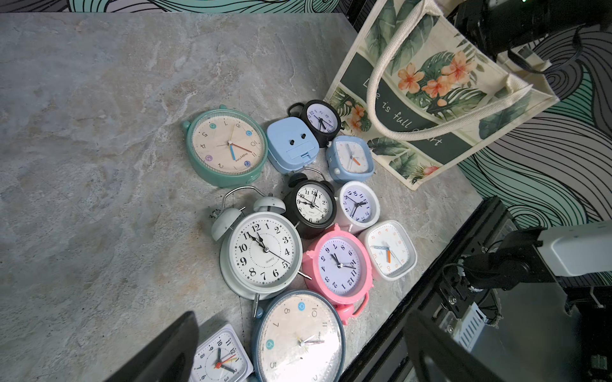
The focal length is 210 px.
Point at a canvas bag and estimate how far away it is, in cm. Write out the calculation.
Position in the image: (447, 100)
Edge pixels: (351, 46), (491, 142)
Span in the image = √((491 - 351)² + (142 - 46)²) = 170 px
True span ≈ 28.8 cm
Distance = focal length × true span / span in the image = 210 × 28.8 / 170 = 35.6 cm
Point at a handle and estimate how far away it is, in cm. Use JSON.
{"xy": [517, 86], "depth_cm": 28.4}
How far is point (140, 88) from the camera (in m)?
0.364
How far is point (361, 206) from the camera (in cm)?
40.1
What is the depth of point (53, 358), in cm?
21.8
